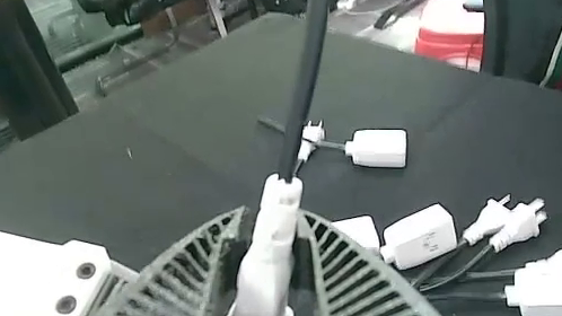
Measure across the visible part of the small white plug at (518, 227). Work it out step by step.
Real size ≈ 2.1 cm
Opposite edges: (512, 211), (524, 240)
Size in the image = sqrt((524 - 512)^2 + (240 - 211)^2) = 31 px
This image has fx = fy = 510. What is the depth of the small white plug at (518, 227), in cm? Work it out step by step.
Distance = focal length * real size / size in the image = 510 * 2.1 / 31 = 34.5 cm
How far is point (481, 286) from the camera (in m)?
0.345
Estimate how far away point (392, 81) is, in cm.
55.7
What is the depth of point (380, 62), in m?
0.592
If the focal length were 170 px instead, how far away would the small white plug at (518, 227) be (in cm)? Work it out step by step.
Distance = focal length * real size / size in the image = 170 * 2.1 / 31 = 11.5 cm
